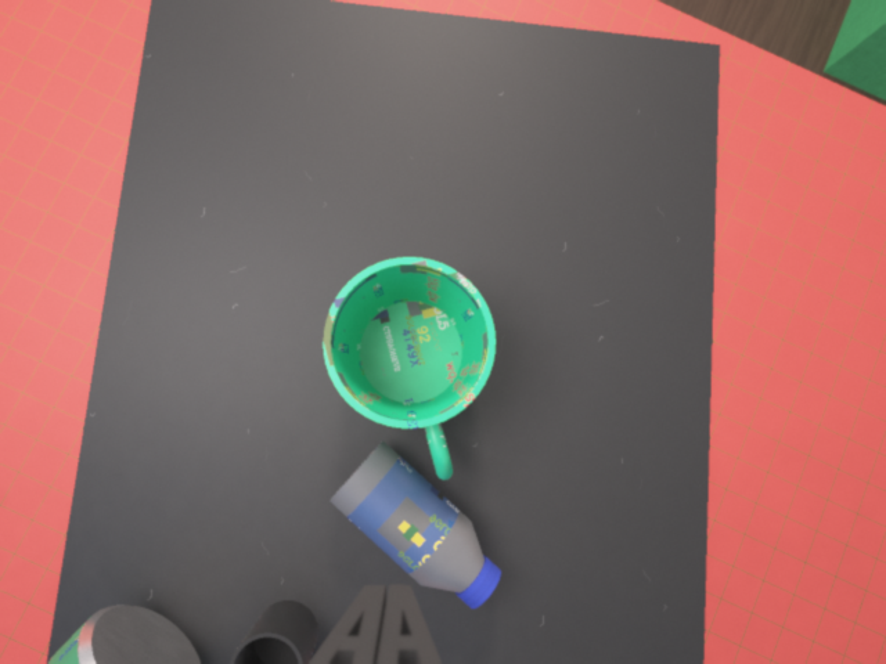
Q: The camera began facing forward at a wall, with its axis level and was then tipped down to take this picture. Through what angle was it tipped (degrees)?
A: ~83 deg
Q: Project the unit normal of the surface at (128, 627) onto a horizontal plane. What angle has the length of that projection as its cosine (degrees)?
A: ~0 deg
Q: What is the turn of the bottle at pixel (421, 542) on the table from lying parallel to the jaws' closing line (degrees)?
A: ~42 deg
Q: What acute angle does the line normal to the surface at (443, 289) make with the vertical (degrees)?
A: ~85 deg
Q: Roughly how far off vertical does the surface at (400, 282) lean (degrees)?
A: ~6 deg
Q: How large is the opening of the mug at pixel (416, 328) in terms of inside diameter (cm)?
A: ~9cm
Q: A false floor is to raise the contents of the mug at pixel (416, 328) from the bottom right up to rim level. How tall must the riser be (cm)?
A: ~8cm
